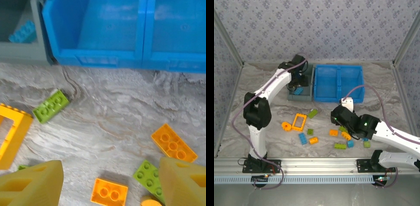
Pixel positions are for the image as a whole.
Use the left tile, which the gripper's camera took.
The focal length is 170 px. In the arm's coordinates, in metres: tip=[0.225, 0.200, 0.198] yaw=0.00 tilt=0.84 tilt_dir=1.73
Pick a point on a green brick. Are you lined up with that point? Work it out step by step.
Green brick: at (149, 175)
Spot straight below the gripper: (131, 168)
Offset right in the image ≈ 0.026 m
Offset up in the image ≈ -0.009 m
Image right, in the arm's axes = (cos(yaw), sin(yaw)) = (cos(0.00), sin(0.00)) = (1.000, 0.000)
Image up, in the arm's axes = (-sin(yaw), cos(yaw)) = (0.000, 1.000)
Move = offset right × image right + offset up × image up = 0.026 × (1.000, 0.000) + (-0.009) × (0.000, 1.000) = (0.026, -0.009) m
New position = tip + move = (0.225, 0.200) + (0.026, -0.009) = (0.251, 0.191) m
Length of the move = √(0.026² + (-0.009)²) = 0.028 m
Lined up (within 0.02 m)? 0.028 ≥ 0.02, so no
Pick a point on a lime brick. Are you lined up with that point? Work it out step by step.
Lime brick: at (50, 106)
Spot straight below the gripper: (131, 168)
Offset right in the image ≈ -0.140 m
Offset up in the image ≈ 0.110 m
Image right, in the arm's axes = (cos(yaw), sin(yaw)) = (cos(0.00), sin(0.00)) = (1.000, 0.000)
Image up, in the arm's axes = (-sin(yaw), cos(yaw)) = (0.000, 1.000)
Move = offset right × image right + offset up × image up = -0.140 × (1.000, 0.000) + 0.110 × (0.000, 1.000) = (-0.140, 0.110) m
New position = tip + move = (0.225, 0.200) + (-0.140, 0.110) = (0.085, 0.310) m
Length of the move = √((-0.140)² + 0.110²) = 0.178 m
Lined up (within 0.02 m)? 0.178 ≥ 0.02, so no
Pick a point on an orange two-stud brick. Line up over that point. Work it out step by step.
Orange two-stud brick: at (109, 193)
Spot straight below the gripper: (131, 168)
Offset right in the image ≈ -0.032 m
Offset up in the image ≈ -0.032 m
Image right, in the arm's axes = (cos(yaw), sin(yaw)) = (cos(0.00), sin(0.00)) = (1.000, 0.000)
Image up, in the arm's axes = (-sin(yaw), cos(yaw)) = (0.000, 1.000)
Move = offset right × image right + offset up × image up = -0.032 × (1.000, 0.000) + (-0.032) × (0.000, 1.000) = (-0.032, -0.032) m
New position = tip + move = (0.225, 0.200) + (-0.032, -0.032) = (0.193, 0.168) m
Length of the move = √((-0.032)² + (-0.032)²) = 0.045 m
Lined up to begin with (within 0.02 m)? 0.045 ≥ 0.02, so no
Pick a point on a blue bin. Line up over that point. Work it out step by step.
Blue bin: at (142, 34)
Spot straight below the gripper: (131, 168)
Offset right in the image ≈ 0.033 m
Offset up in the image ≈ 0.176 m
Image right, in the arm's axes = (cos(yaw), sin(yaw)) = (cos(0.00), sin(0.00)) = (1.000, 0.000)
Image up, in the arm's axes = (-sin(yaw), cos(yaw)) = (0.000, 1.000)
Move = offset right × image right + offset up × image up = 0.033 × (1.000, 0.000) + 0.176 × (0.000, 1.000) = (0.033, 0.176) m
New position = tip + move = (0.225, 0.200) + (0.033, 0.176) = (0.258, 0.376) m
Length of the move = √(0.033² + 0.176²) = 0.179 m
Lined up to begin with (within 0.02 m)? 0.179 ≥ 0.02, so no
